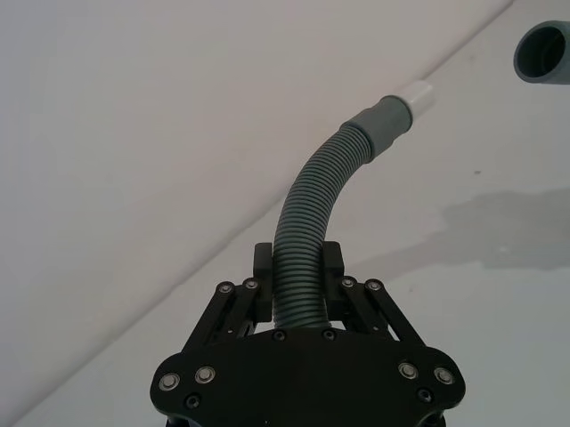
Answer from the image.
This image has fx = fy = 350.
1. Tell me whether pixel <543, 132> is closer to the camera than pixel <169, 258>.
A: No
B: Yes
A
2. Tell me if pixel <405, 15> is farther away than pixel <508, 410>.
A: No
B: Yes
B
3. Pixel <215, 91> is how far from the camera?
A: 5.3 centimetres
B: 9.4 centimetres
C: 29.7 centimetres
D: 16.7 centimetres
C
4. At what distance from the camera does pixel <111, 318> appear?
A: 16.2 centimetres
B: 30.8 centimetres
B
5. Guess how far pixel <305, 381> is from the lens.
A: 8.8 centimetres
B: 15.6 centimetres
A
